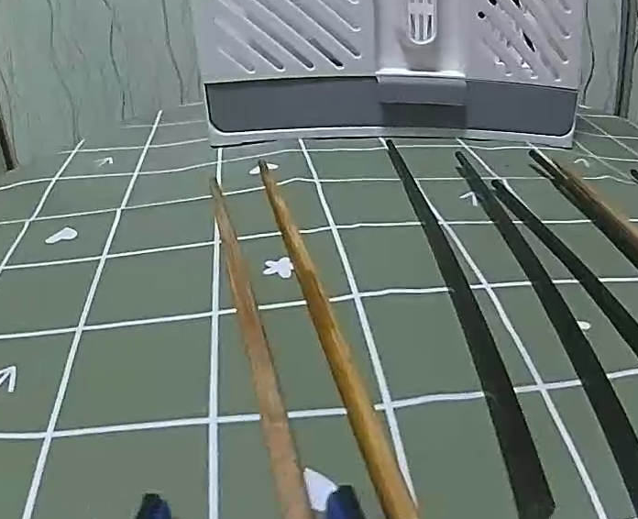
Q: How much is the distance from the green checked tablecloth at pixel (81, 356) to the white utensil holder at pixel (383, 7)?
A: Approx. 10.0 inches.
Q: Guess how far the green checked tablecloth at pixel (81, 356) is from the lens.
A: Approx. 6.7 inches.
Q: Guess how far pixel (284, 266) is from the lens.
A: Approx. 8.4 inches.
Q: depth of the white utensil holder at pixel (383, 7)
A: Approx. 12.0 inches.
Q: How far is pixel (183, 469) from pixel (284, 266)?
A: Approx. 3.8 inches.
Q: camera to pixel (143, 221) distance pls
A: Approx. 9.9 inches.
